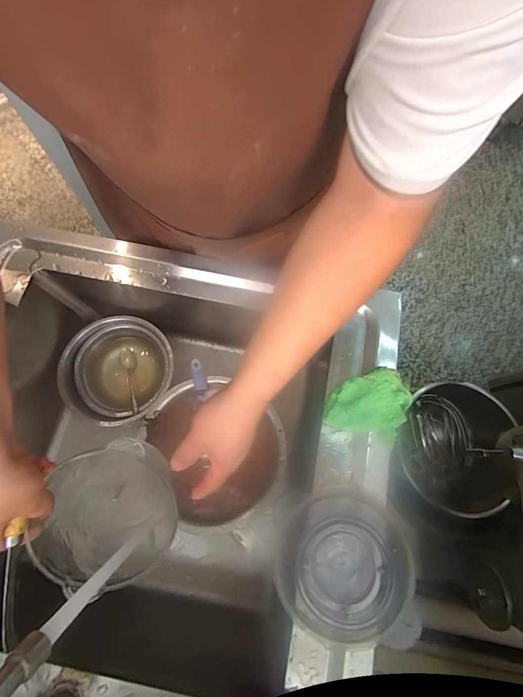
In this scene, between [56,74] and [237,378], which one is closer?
[56,74]

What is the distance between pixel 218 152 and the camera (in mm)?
252

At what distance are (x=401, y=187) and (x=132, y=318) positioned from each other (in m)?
0.577

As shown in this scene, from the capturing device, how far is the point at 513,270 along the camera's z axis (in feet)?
4.794

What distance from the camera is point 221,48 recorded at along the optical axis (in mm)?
180

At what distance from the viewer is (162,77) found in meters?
0.201

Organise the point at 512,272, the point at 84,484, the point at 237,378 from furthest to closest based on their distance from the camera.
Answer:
the point at 512,272
the point at 84,484
the point at 237,378

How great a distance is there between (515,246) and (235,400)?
1718 mm

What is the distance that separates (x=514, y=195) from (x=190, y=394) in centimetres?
183.5

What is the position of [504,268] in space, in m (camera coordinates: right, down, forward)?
(1.071, -0.352, 1.448)

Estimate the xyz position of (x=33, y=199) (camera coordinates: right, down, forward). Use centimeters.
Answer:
(-103.8, -67.7, 149.8)

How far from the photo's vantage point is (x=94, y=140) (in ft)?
0.874

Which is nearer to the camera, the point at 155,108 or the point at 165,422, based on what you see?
the point at 155,108

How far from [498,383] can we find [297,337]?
1324 mm

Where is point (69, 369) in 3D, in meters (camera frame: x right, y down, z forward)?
(-0.382, 0.041, 0.656)

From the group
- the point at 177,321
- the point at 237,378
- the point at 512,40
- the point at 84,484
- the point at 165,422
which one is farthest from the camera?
the point at 177,321

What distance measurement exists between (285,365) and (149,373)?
1.498 feet

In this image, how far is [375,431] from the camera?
0.475m

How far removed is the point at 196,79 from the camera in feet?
0.654

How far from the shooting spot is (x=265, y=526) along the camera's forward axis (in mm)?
644

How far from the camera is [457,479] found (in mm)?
1121

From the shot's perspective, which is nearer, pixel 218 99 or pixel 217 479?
pixel 218 99

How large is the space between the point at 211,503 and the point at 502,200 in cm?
187.1
